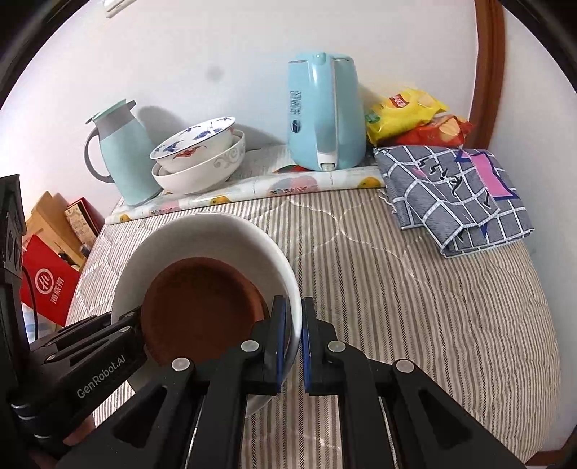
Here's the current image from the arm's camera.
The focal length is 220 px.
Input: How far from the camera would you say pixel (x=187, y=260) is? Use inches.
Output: In this image, the depth of pixel (x=187, y=260) is roughly 4.6in.
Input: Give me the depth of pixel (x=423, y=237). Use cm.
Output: Pixel (x=423, y=237) has a depth from the camera of 27.4cm.
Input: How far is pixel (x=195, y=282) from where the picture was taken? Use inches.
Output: The range from the camera to pixel (x=195, y=282) is 4.6in.
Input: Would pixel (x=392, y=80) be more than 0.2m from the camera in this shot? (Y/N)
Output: Y.
